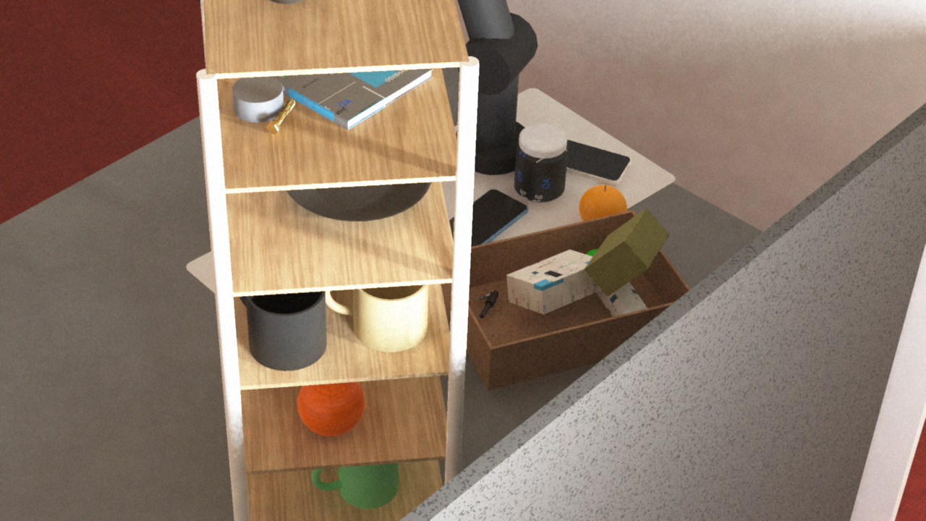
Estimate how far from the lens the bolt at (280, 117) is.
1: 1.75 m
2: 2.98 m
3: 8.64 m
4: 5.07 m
1: 1.75 m

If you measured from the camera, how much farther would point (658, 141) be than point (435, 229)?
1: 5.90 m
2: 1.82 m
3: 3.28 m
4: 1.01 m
4: 1.01 m

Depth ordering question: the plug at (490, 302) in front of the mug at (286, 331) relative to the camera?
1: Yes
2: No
2: No

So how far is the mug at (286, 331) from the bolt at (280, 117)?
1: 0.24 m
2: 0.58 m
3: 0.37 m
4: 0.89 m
1: 0.24 m

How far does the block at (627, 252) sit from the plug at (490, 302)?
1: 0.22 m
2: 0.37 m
1: 0.22 m

